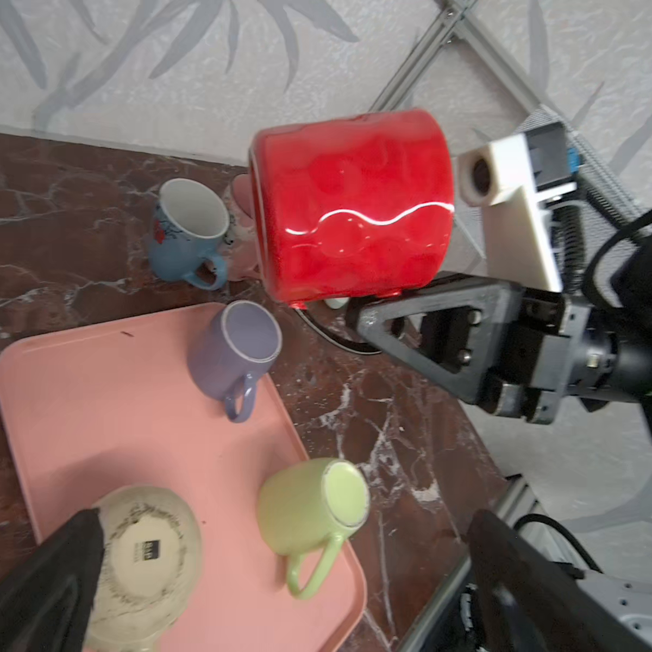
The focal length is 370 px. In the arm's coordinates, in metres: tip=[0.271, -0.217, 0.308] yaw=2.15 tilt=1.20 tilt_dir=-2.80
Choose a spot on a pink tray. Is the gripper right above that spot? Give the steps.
Pink tray: at (108, 417)
Going straight down, the gripper lands at: (117, 594)
Offset right in the image ≈ -0.029 m
Offset up in the image ≈ 0.138 m
Image right, in the arm's axes = (cos(yaw), sin(yaw)) = (cos(2.15), sin(2.15)) = (-0.547, 0.837)
Image up, in the arm's axes = (-sin(yaw), cos(yaw)) = (-0.837, -0.547)
Move = offset right · image right + offset up · image up = -0.029 · (-0.547, 0.837) + 0.138 · (-0.837, -0.547) = (-0.100, -0.100) m
Goal = tip + move = (0.271, -0.217) + (-0.100, -0.100) = (0.171, -0.317) m
Length of the move = √((-0.100)² + (-0.100)²) = 0.141 m
Lined up (within 0.02 m)? 0.141 ≥ 0.02, so no
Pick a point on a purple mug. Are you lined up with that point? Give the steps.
Purple mug: at (235, 349)
Going straight down, the gripper lands at: (117, 594)
Offset right in the image ≈ 0.062 m
Offset up in the image ≈ 0.195 m
Image right, in the arm's axes = (cos(yaw), sin(yaw)) = (cos(2.15), sin(2.15)) = (-0.547, 0.837)
Image up, in the arm's axes = (-sin(yaw), cos(yaw)) = (-0.837, -0.547)
Move = offset right · image right + offset up · image up = 0.062 · (-0.547, 0.837) + 0.195 · (-0.837, -0.547) = (-0.197, -0.055) m
Goal = tip + move = (0.271, -0.217) + (-0.197, -0.055) = (0.074, -0.272) m
Length of the move = √((-0.197)² + (-0.055)²) = 0.205 m
Lined up (within 0.02 m)? 0.205 ≥ 0.02, so no
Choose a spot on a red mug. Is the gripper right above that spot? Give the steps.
Red mug: at (351, 180)
Going straight down, the gripper lands at: (117, 594)
Offset right in the image ≈ 0.015 m
Offset up in the image ≈ 0.125 m
Image right, in the arm's axes = (cos(yaw), sin(yaw)) = (cos(2.15), sin(2.15)) = (-0.547, 0.837)
Image up, in the arm's axes = (-sin(yaw), cos(yaw)) = (-0.837, -0.547)
Move = offset right · image right + offset up · image up = 0.015 · (-0.547, 0.837) + 0.125 · (-0.837, -0.547) = (-0.113, -0.056) m
Goal = tip + move = (0.271, -0.217) + (-0.113, -0.056) = (0.158, -0.273) m
Length of the move = √((-0.113)² + (-0.056)²) = 0.126 m
Lined up (within 0.02 m)? 0.126 ≥ 0.02, so no
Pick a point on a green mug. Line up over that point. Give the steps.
Green mug: at (311, 510)
Going straight down, the gripper lands at: (117, 594)
Offset right in the image ≈ 0.152 m
Offset up in the image ≈ 0.063 m
Image right, in the arm's axes = (cos(yaw), sin(yaw)) = (cos(2.15), sin(2.15)) = (-0.547, 0.837)
Image up, in the arm's axes = (-sin(yaw), cos(yaw)) = (-0.837, -0.547)
Move = offset right · image right + offset up · image up = 0.152 · (-0.547, 0.837) + 0.063 · (-0.837, -0.547) = (-0.136, 0.093) m
Goal = tip + move = (0.271, -0.217) + (-0.136, 0.093) = (0.135, -0.124) m
Length of the move = √((-0.136)² + 0.093²) = 0.165 m
Lined up before moving (within 0.02 m)? 0.165 ≥ 0.02, so no
